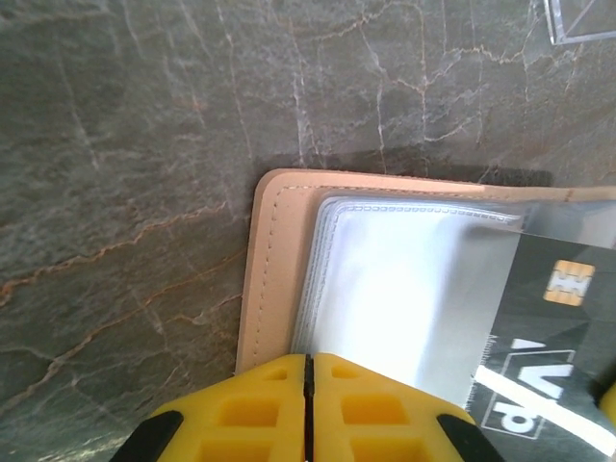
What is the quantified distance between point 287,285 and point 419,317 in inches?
1.69

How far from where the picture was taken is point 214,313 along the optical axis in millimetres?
79

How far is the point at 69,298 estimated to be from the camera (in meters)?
0.06

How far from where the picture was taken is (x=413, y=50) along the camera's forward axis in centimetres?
8.4

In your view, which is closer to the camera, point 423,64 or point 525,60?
point 423,64

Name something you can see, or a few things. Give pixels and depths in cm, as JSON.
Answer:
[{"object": "dark grey-black credit card", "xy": [550, 336], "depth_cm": 9.5}]

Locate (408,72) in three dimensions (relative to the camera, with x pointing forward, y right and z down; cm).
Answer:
(8.5, 2.4, -3.6)

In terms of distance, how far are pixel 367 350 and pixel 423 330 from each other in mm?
19

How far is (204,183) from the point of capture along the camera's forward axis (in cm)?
6.8

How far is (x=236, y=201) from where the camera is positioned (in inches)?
2.86

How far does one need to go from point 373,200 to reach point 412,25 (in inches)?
1.52

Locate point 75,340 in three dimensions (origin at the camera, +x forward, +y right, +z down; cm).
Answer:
(6.5, -3.9, 1.9)

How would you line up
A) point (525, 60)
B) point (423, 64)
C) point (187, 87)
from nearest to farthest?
point (187, 87) → point (423, 64) → point (525, 60)

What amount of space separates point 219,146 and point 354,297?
47mm

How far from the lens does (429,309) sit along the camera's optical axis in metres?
0.10

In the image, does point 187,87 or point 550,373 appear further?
point 550,373

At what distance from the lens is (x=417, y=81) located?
87mm

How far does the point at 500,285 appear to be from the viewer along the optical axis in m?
0.10
